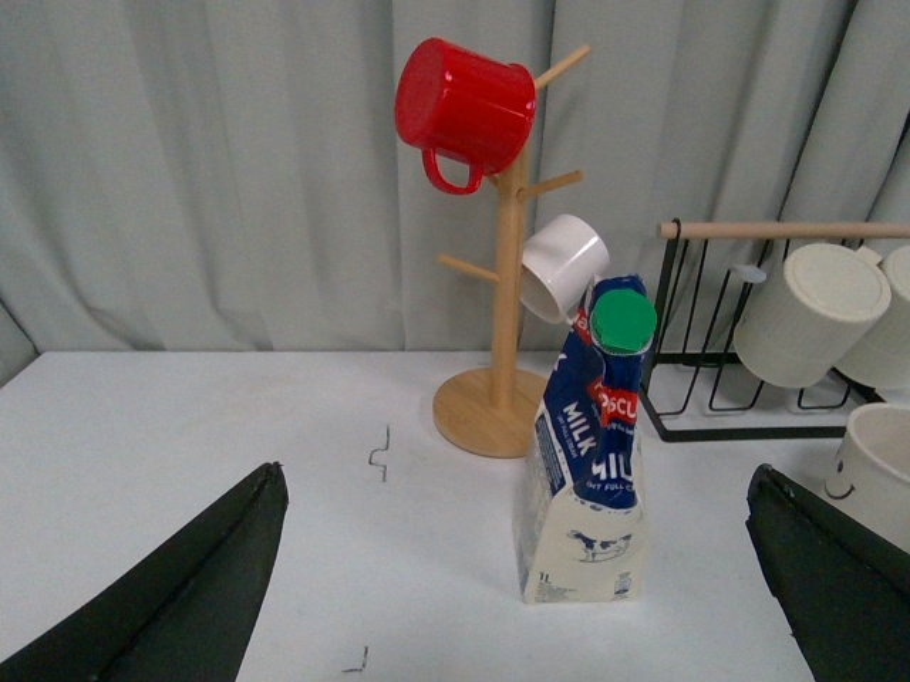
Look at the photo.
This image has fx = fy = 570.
lateral correction for the green cap: right
TCP to the cup @ column 465, row 107 along tool axis: 294 millimetres
forward end effector travel left to the green cap: 161 millimetres
finger alignment to the cup @ column 465, row 107: 2 millimetres left, 25 millimetres up
jaw tip to the small white mug @ column 826, row 297 distance: 405 millimetres
